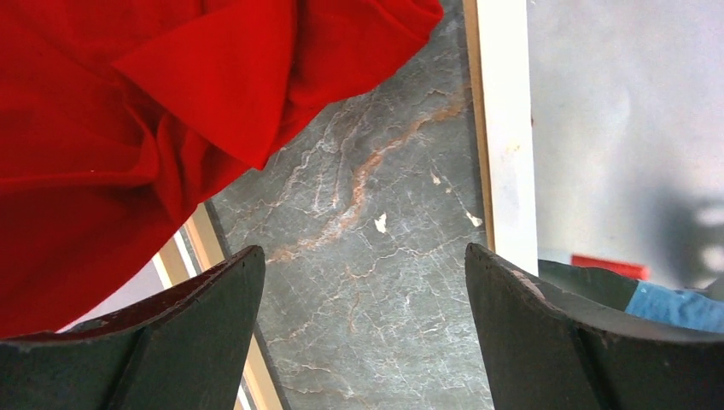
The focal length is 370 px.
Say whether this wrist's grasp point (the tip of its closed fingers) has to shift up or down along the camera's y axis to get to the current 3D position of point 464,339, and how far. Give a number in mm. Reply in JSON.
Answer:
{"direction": "down", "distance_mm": 47}

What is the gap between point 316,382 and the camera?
0.839 feet

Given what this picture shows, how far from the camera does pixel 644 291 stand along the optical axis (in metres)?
0.134

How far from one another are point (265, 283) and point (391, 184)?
0.414 feet

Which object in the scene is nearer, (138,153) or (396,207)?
(396,207)

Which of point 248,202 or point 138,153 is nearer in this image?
point 138,153

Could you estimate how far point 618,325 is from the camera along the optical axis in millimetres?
69

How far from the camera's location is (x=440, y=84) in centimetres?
15.1

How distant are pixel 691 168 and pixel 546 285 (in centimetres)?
6.6

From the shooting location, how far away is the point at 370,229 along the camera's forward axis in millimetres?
192

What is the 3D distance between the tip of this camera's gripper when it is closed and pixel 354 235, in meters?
0.049

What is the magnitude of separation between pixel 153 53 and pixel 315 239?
0.125 m

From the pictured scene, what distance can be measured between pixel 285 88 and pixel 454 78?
7.1cm

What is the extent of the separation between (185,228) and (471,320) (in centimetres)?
18.7

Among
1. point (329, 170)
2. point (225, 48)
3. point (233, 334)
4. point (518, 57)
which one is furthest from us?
point (329, 170)

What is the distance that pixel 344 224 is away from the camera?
0.655 feet

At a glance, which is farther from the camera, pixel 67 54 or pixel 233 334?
pixel 67 54

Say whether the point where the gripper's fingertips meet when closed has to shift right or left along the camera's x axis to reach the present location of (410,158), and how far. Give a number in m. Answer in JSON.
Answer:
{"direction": "right", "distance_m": 0.021}

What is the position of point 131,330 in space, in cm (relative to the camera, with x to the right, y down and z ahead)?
(-4.4, 2.3, 6.8)

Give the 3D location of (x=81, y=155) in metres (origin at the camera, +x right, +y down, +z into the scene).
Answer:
(-0.149, -0.027, 0.190)

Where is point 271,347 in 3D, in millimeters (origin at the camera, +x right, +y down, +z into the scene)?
(-70, 103, 270)

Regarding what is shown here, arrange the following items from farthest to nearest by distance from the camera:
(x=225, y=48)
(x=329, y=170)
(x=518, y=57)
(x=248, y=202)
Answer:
(x=248, y=202) → (x=329, y=170) → (x=225, y=48) → (x=518, y=57)

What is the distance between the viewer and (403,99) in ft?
0.530

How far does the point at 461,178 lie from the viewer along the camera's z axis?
0.159 meters

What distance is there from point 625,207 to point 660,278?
2.8cm

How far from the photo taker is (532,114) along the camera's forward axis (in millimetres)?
136

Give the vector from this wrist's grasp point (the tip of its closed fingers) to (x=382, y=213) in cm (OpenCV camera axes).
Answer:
(0.9, -1.5, 3.6)
